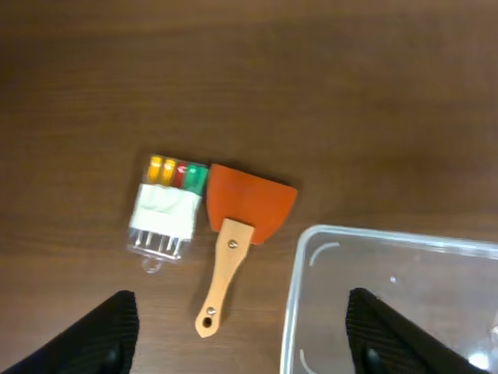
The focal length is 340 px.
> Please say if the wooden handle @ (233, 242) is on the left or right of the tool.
Left.
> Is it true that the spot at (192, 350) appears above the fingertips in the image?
No.
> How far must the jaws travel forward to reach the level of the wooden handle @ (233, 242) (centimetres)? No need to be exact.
Approx. 23 centimetres.
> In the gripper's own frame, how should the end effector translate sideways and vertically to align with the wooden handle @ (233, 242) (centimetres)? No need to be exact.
Left by 1 centimetre; down by 14 centimetres.
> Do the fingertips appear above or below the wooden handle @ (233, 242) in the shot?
The fingertips appear below the wooden handle @ (233, 242) in the shot.
